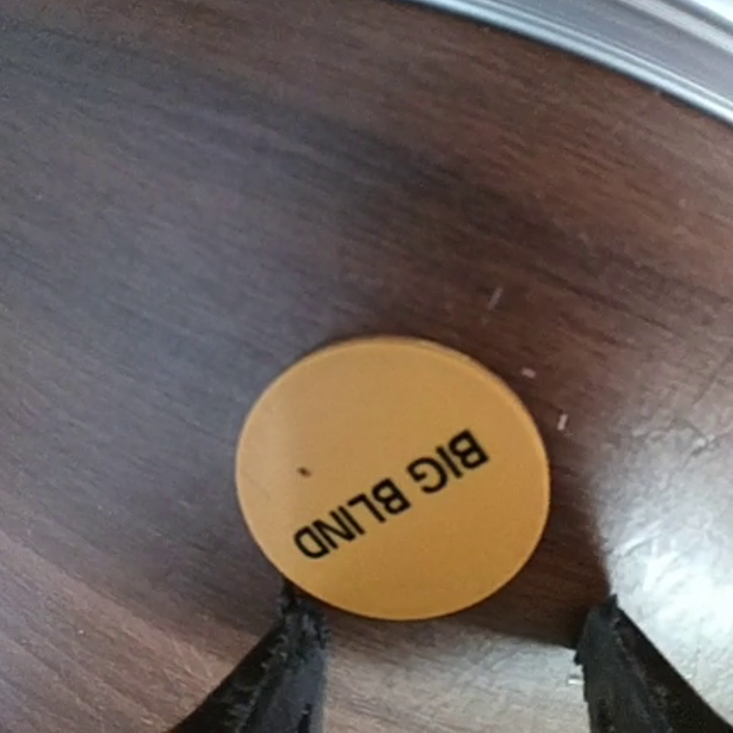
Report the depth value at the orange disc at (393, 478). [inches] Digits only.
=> 3.2
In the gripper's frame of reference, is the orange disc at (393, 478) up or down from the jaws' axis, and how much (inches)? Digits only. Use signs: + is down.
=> -1.4
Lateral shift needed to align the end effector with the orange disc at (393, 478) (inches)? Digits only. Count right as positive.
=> -0.4
